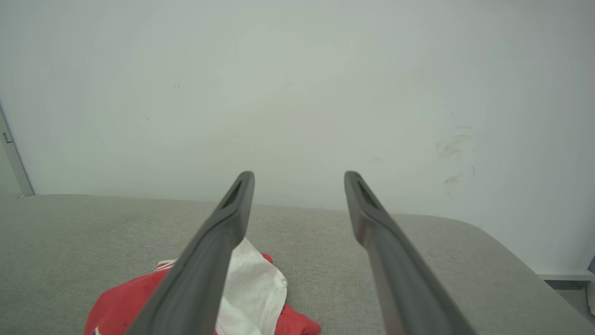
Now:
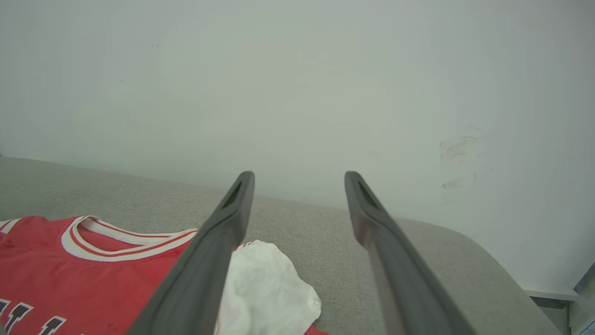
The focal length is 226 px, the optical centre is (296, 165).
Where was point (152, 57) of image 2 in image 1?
[174, 95]
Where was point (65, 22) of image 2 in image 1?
[95, 71]
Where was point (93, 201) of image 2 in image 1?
[141, 222]
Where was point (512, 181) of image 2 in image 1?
[508, 171]
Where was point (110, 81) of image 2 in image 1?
[138, 118]
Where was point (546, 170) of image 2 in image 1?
[538, 157]
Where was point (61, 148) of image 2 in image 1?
[93, 182]
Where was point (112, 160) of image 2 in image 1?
[141, 189]
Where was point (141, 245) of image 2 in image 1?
hidden
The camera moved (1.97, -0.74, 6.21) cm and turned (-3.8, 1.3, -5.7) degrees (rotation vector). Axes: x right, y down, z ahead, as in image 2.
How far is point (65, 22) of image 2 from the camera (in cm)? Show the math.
Match in image 1: (95, 71)
Lens distortion: too large to triangulate
Depth ≈ 51.9 cm
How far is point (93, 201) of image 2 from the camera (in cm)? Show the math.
Match in image 1: (141, 222)
Lens distortion: too large to triangulate
Depth ≈ 34.8 cm
